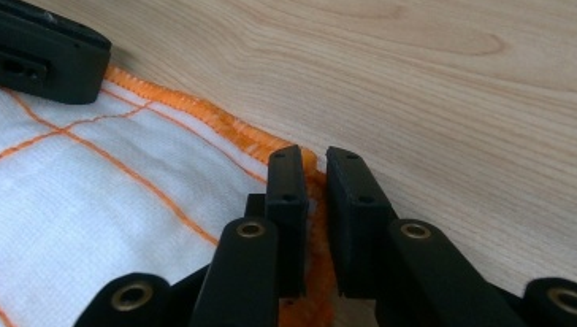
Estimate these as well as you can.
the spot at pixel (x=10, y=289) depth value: 7.5 centimeters.
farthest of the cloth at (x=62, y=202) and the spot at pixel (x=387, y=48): The spot at pixel (x=387, y=48).
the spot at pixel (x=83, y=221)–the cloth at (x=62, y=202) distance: 0.8 centimeters.
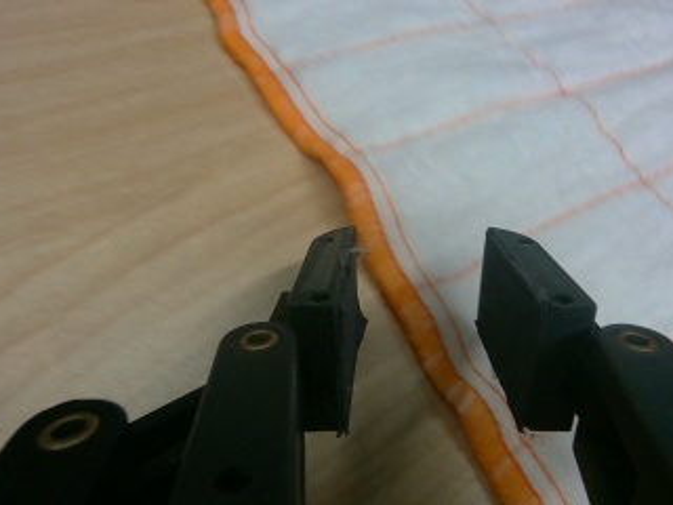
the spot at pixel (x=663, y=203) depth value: 13.6 centimeters.
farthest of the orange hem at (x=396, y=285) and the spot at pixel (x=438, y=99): The spot at pixel (x=438, y=99).
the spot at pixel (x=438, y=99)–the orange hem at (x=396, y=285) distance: 7.3 centimeters.
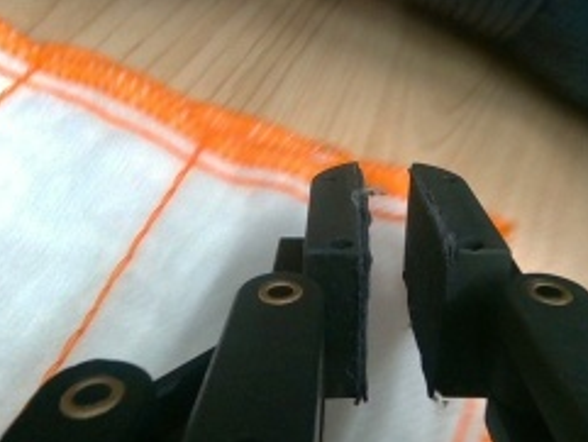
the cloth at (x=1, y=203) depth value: 13.3 centimeters.
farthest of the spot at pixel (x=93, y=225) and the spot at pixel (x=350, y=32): The spot at pixel (x=350, y=32).
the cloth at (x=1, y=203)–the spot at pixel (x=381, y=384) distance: 10.2 centimeters.
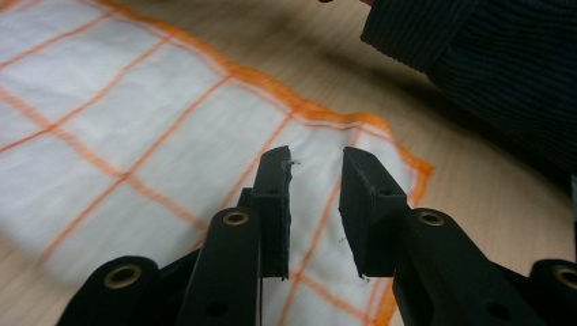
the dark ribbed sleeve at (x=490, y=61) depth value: 15.9 centimeters.
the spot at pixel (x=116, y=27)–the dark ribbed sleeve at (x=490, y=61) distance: 22.7 centimeters.
